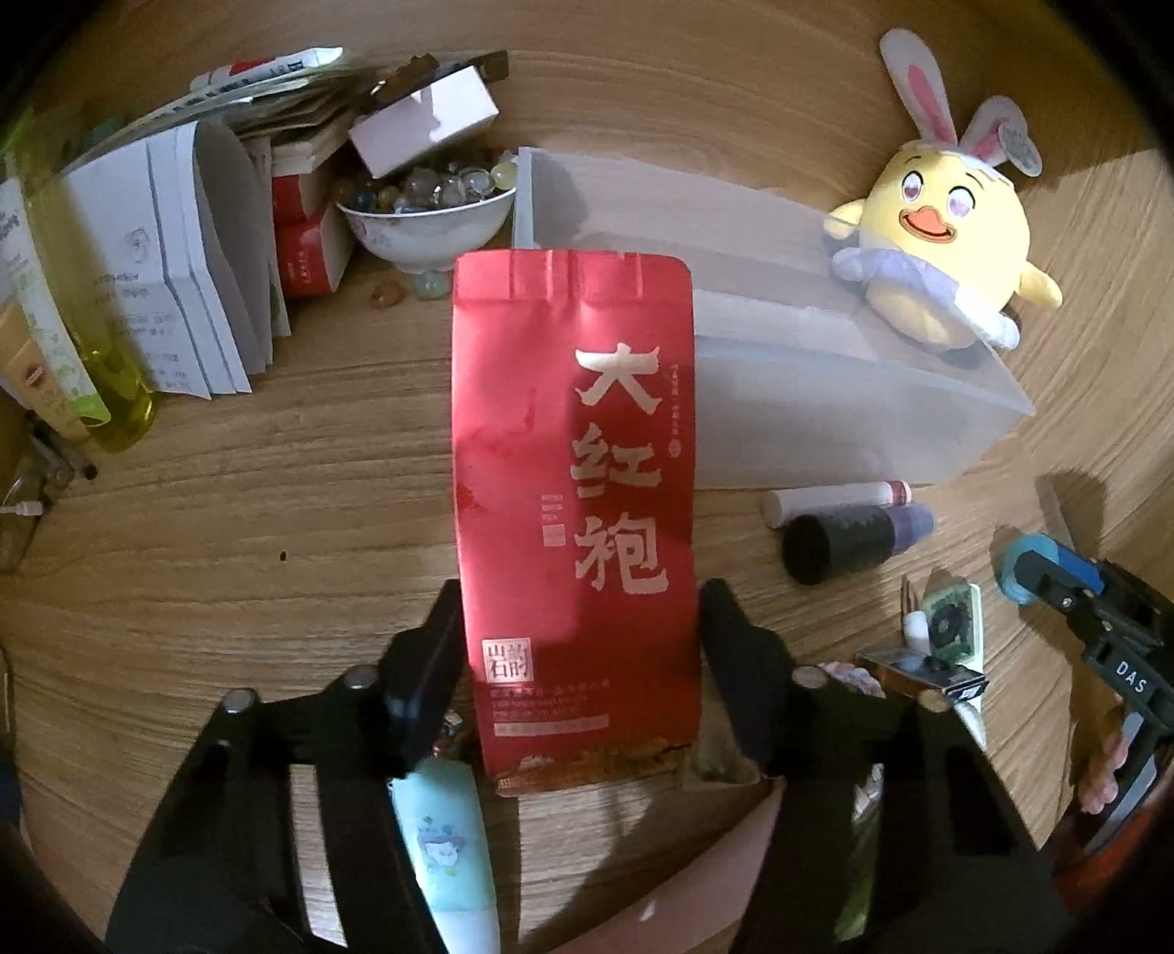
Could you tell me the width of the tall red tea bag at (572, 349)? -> roughly 0.053 meters
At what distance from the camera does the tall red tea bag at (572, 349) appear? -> roughly 0.094 meters
